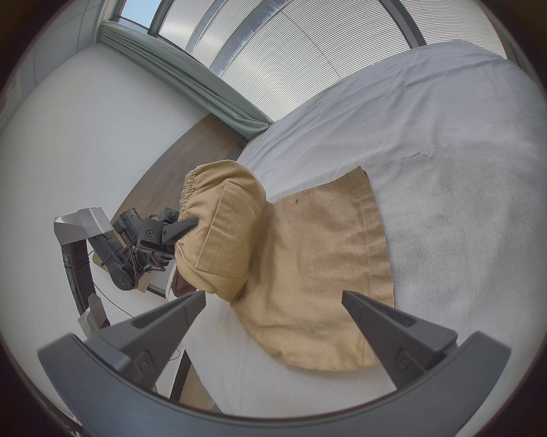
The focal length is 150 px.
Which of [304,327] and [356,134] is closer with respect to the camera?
[304,327]

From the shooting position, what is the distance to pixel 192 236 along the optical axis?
0.174 meters

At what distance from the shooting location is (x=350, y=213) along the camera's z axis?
0.597 feet

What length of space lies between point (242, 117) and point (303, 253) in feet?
4.322

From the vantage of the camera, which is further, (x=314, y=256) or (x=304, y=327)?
(x=314, y=256)

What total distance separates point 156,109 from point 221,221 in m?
1.435

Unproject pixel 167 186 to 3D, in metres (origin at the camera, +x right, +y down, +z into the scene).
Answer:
(-0.710, -0.220, 0.855)

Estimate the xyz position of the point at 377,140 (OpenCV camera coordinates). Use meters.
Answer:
(0.194, -0.146, 0.218)

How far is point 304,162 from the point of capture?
0.362m

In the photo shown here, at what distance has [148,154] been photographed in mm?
807

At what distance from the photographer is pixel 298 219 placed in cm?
24.8

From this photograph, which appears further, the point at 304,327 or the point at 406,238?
the point at 304,327

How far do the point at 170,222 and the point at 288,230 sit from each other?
210 mm

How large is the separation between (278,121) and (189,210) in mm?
1198

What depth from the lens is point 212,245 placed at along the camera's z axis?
17.7 cm

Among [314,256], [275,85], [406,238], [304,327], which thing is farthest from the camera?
[275,85]

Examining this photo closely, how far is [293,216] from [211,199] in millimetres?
139

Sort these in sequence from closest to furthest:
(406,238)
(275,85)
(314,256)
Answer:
(406,238) → (314,256) → (275,85)

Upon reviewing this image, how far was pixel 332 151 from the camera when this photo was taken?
0.303 m

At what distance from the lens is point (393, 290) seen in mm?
108

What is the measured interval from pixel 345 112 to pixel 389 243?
43.1cm

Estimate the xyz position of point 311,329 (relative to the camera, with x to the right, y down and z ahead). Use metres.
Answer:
(0.045, 0.127, 0.142)

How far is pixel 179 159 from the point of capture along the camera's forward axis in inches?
36.65
